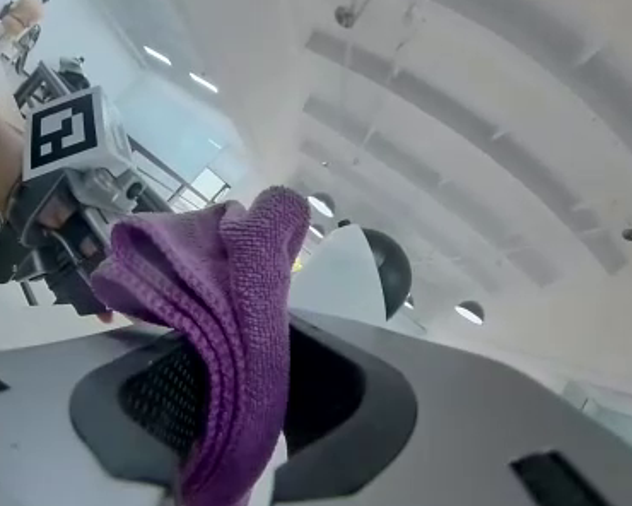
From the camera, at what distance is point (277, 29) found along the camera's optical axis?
2.533m

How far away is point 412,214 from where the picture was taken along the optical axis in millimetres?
5570

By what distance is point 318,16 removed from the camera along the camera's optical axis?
2.540 meters

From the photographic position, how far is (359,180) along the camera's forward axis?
5.711 m

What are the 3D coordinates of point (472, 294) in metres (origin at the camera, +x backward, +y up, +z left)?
(-6.363, -1.149, -3.840)

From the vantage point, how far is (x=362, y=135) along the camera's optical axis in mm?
4508

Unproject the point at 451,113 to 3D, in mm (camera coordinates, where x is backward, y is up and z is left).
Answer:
(-2994, 1677, -1868)

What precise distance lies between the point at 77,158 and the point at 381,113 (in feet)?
14.450

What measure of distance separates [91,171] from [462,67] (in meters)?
3.430

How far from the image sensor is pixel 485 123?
9.437 ft

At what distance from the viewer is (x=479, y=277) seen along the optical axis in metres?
5.747

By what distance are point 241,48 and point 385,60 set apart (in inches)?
75.70

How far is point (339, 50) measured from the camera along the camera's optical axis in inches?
117.91

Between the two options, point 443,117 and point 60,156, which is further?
point 443,117

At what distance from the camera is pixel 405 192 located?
505.4 cm

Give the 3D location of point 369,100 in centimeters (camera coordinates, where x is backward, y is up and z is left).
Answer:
(-363.2, 231.6, -95.0)

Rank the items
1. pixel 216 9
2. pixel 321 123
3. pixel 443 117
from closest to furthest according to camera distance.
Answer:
pixel 216 9 < pixel 443 117 < pixel 321 123

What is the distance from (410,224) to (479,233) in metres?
1.602

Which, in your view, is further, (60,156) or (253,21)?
(253,21)

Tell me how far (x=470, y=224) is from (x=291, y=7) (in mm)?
4521

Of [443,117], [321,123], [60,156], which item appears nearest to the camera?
[60,156]

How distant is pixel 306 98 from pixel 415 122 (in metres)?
2.213

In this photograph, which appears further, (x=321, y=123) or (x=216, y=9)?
(x=321, y=123)
